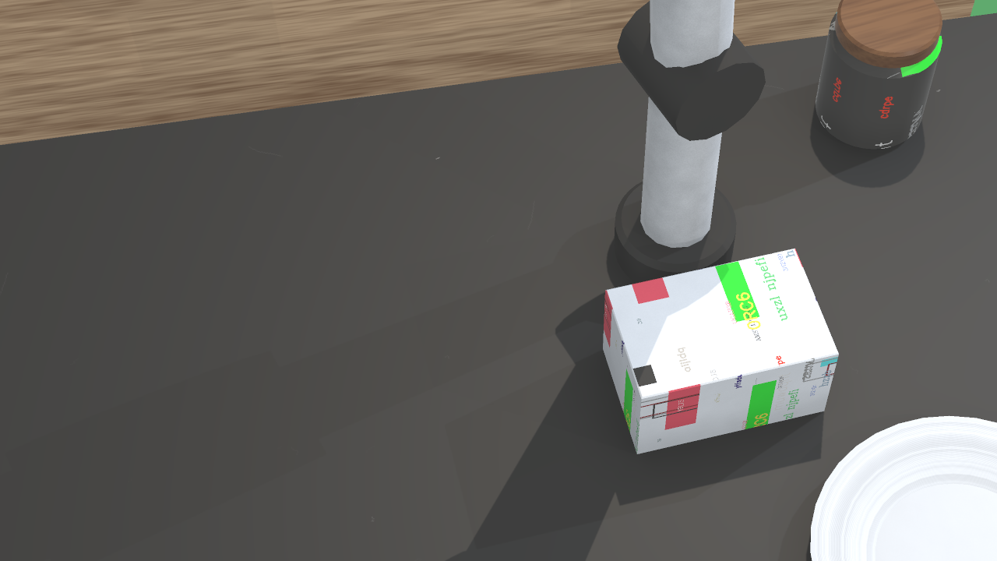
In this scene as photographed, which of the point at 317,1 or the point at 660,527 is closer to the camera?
the point at 660,527

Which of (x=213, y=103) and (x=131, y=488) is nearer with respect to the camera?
(x=131, y=488)

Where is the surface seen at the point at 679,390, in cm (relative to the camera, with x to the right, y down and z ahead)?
(10.7, 6.5, 103.5)

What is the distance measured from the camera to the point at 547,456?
42.95 inches

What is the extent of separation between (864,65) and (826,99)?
0.06 m

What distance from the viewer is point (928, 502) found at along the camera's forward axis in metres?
1.06

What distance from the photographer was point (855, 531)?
3.432 feet

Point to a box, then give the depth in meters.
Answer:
(717, 350), 1.048 meters

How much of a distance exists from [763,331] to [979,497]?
0.549 ft

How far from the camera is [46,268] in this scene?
1182mm

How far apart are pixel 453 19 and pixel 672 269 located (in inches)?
13.89

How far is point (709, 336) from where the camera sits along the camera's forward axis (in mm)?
1053

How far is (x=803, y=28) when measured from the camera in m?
1.45

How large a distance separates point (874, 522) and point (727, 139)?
307 mm

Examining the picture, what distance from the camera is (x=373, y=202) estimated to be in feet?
3.95

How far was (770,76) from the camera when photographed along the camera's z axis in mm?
1257

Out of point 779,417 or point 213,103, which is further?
point 213,103

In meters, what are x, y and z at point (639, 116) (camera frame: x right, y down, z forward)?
(0.100, -0.117, 1.240)
